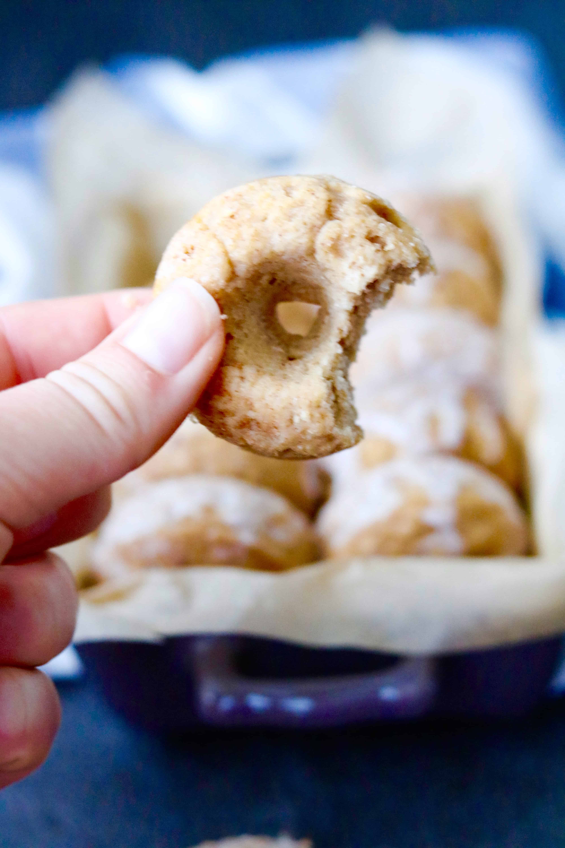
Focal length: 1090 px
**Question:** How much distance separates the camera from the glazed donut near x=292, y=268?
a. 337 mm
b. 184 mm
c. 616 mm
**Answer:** b

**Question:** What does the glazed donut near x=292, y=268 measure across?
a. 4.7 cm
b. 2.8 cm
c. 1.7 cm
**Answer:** a

